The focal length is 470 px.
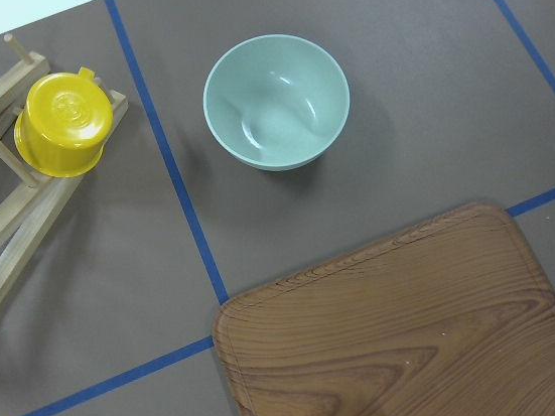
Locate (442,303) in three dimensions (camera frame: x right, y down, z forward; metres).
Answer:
(0.149, 0.086, 0.424)

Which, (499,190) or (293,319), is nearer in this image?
(293,319)

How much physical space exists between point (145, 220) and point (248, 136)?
132 millimetres

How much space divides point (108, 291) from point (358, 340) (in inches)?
9.31

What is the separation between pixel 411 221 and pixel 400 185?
37 mm

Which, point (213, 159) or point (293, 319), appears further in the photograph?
point (213, 159)

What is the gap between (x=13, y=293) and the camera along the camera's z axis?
1.444ft

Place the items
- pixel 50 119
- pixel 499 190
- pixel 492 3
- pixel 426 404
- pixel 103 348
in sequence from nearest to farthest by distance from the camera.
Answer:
1. pixel 50 119
2. pixel 426 404
3. pixel 103 348
4. pixel 499 190
5. pixel 492 3

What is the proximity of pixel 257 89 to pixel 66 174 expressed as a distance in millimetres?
203

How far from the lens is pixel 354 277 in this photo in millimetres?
431

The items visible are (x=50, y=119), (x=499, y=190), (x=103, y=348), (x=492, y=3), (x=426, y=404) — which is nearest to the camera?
(x=50, y=119)

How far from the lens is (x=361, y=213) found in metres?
0.459

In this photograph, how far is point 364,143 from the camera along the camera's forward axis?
0.481m

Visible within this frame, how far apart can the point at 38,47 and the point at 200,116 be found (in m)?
0.205

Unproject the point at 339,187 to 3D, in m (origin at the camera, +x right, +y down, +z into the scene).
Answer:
(0.062, -0.020, 0.468)

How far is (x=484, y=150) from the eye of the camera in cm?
47.6

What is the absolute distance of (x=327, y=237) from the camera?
45.3 centimetres

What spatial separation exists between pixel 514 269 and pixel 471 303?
0.172 ft

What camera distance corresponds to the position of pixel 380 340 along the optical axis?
0.415 metres

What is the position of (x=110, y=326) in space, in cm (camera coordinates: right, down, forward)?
(-15.6, 11.1, 43.1)

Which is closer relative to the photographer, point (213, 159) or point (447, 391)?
point (447, 391)

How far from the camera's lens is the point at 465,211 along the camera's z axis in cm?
45.1

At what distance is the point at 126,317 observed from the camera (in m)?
0.433
